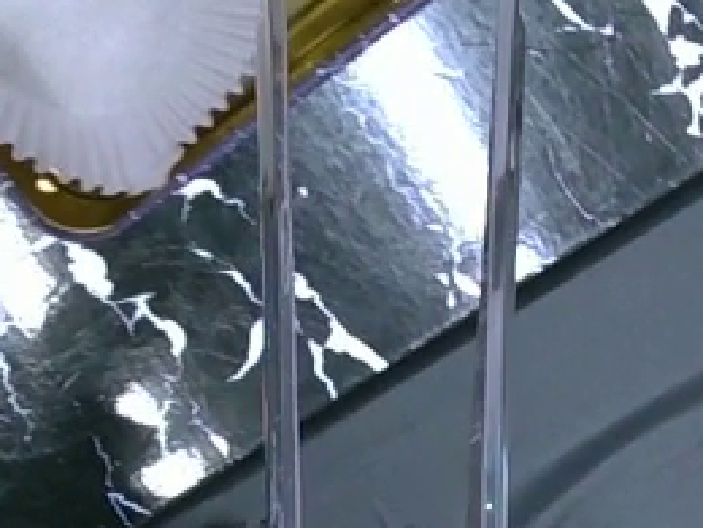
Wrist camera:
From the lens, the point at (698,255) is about 30 cm away.
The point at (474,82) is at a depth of 28 cm.
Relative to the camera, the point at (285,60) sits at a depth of 24 cm.
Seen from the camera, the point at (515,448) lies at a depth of 30 cm.
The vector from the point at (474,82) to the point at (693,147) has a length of 7 cm.
